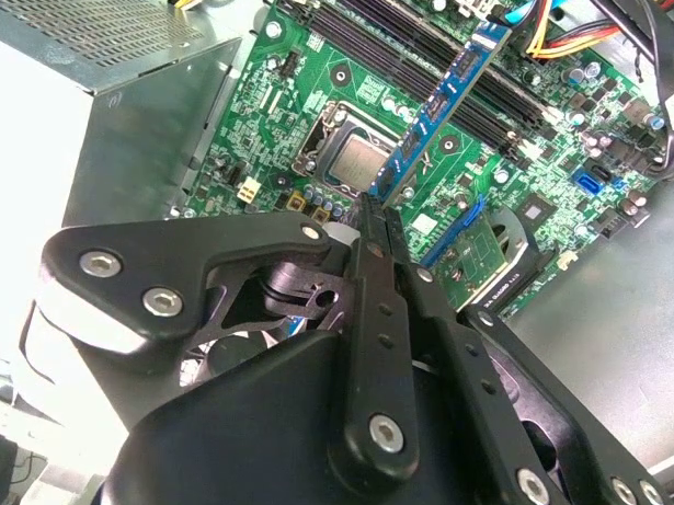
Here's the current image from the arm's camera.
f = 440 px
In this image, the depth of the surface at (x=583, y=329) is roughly 26.1 cm.
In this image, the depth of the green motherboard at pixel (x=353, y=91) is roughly 24.7 cm.
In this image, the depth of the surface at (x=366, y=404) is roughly 6.9 cm.
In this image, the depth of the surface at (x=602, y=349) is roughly 24.3 cm.
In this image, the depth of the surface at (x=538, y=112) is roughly 23.0 cm.
